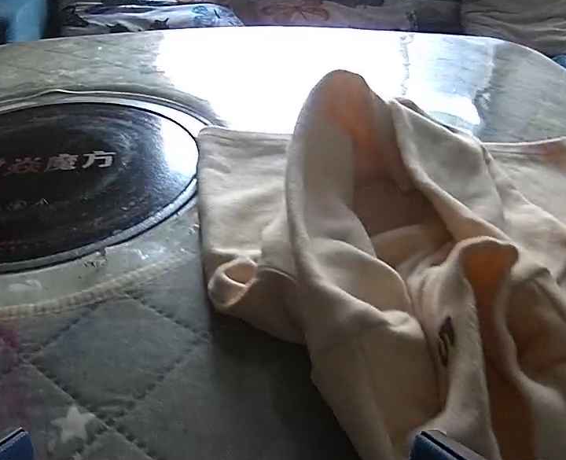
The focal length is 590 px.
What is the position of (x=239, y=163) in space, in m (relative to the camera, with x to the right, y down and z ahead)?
(-0.026, -0.040, 0.354)

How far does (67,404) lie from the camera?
0.20 m

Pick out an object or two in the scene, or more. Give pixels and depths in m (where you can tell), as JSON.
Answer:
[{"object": "cream garment", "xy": [441, 251]}, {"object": "black round induction plate", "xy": [32, 188], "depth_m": 0.339}]

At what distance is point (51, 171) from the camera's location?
355 mm

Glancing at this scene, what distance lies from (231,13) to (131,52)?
1397 millimetres

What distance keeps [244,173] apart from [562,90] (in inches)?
17.27

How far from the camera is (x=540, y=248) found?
0.28m

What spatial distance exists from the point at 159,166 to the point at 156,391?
19.0cm

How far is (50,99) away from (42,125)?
0.194ft

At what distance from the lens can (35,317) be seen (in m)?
0.23

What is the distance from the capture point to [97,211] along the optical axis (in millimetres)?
318

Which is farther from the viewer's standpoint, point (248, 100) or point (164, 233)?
point (248, 100)

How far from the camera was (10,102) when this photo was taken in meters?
0.46

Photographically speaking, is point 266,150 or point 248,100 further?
point 248,100

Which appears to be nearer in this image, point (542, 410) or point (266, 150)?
point (542, 410)

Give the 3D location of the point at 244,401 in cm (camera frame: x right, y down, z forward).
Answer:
(-1.4, 6.2, 20.6)

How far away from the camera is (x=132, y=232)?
300 mm

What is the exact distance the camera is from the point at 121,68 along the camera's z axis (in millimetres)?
526
